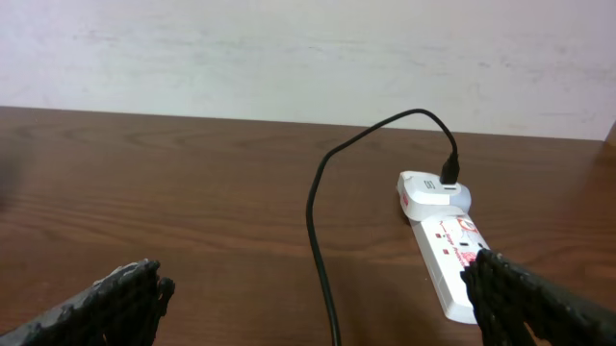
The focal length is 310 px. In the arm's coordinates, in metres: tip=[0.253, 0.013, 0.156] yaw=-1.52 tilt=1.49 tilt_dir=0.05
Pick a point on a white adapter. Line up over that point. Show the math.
White adapter: at (435, 203)
Where the gripper would land: below the picture
Gap right in the picture ≈ 0.150 m
Gap up in the picture ≈ 0.223 m
Picture right, in the arm's axes = (cos(yaw), sin(yaw)) = (cos(-1.52), sin(-1.52)) = (0.051, -0.999)
Picture up, in the arm's axes = (-sin(yaw), cos(yaw)) = (0.999, 0.051)
Move = gap right × picture right + gap up × picture up = 0.150 × (0.051, -0.999) + 0.223 × (0.999, 0.051) = (0.230, -0.138) m
New position = tip + move = (0.253, 0.013) + (0.230, -0.138) = (0.483, -0.125) m
Length of the move = √(0.230² + (-0.138)²) = 0.268 m
Lined up to begin with (within 0.02 m)? 0.268 ≥ 0.02, so no
